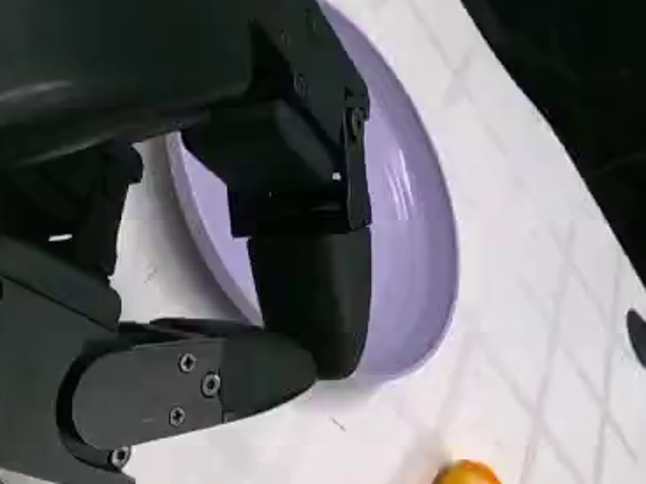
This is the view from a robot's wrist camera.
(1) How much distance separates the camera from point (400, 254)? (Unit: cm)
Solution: Close to 39.0 centimetres.
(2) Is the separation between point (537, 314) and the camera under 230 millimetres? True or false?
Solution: False
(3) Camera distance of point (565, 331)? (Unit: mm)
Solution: It's roughly 555 millimetres from the lens.
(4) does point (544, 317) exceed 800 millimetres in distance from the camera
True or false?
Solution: False
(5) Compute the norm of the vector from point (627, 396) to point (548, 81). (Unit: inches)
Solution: Somewhere around 18.9 inches.
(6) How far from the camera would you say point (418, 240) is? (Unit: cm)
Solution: That's 40.1 centimetres.
